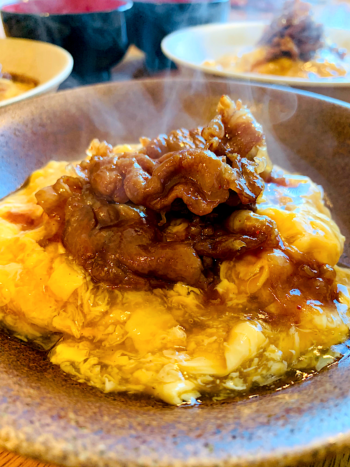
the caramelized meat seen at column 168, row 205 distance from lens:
8.2 inches.
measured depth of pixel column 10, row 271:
8.5 inches.
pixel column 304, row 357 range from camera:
8.0 inches.
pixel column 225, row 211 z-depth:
8.6 inches.
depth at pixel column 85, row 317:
8.3 inches.
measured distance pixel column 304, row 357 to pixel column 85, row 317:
3.5 inches.
